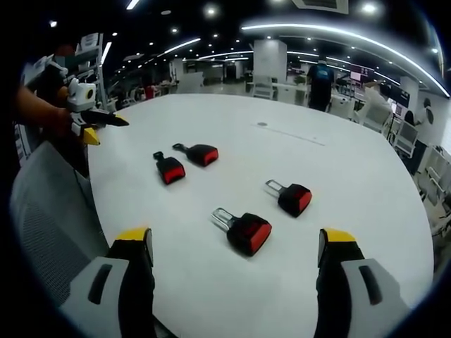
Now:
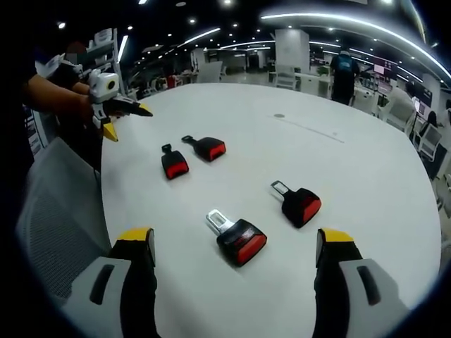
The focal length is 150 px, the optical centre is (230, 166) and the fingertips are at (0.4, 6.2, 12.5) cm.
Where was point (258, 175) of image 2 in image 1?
[250, 177]
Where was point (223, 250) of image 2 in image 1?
[232, 242]
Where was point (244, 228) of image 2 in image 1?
[252, 220]
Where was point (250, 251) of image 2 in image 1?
[260, 240]
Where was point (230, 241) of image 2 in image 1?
[241, 232]
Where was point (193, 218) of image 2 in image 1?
[197, 218]
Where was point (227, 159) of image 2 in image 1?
[220, 164]
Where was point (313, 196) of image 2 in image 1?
[305, 189]
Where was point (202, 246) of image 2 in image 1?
[209, 242]
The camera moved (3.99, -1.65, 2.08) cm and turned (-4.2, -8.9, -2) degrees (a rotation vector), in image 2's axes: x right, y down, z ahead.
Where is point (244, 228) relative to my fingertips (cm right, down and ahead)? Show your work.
Match in image 1: (252, 220)
Lens distortion: small
Corrected for the turn = (252, 220) rotated by (4.2, 8.9, 2) degrees = (274, 211)
Parallax in x = 274 - 244 = 30 px
Pixels from centre = 274 - 230 = 44 px
Depth = (focal length × move right - pixels from centre × move ahead) / parallax = (150 × 3.99 - 44 × 2.08) / 30 = (598.5 - 91.52) / 30 = 506.98 / 30 = 16.9 cm
Right of the camera ≈ 1.6 cm
Down from the camera ≈ 7.4 cm
Offset = (right, down, depth) - fingertips = (1.6, 7.4, 16.9) - (0.4, 6.2, 12.5) = (1.2, 1.2, 4.4) cm
If I closed now, would that point be between the fingertips? no
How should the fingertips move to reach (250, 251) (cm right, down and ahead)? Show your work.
Match in image 1: (260, 240)
Lens distortion: noticeable, but triangulation still works here
Corrected for the turn = (260, 240) rotated by (4.2, 8.9, 2) degrees = (281, 231)
Parallax in x = 281 - 250 = 31 px
Pixels from centre = 281 - 230 = 51 px
Depth = (focal length × move right - pixels from centre × move ahead) / parallax = (150 × 3.99 - 51 × 2.08) / 31 = (598.5 - 106.08) / 31 = 492.42 / 31 = 15.9 cm
Right of the camera ≈ 2.4 cm
Down from the camera ≈ 10.3 cm
Offset = (right, down, depth) - fingertips = (2.4, 10.3, 15.9) - (0.4, 6.2, 12.5) = (2.0, 4.1, 3.4) cm
If I closed now, would that point be between the fingertips? no
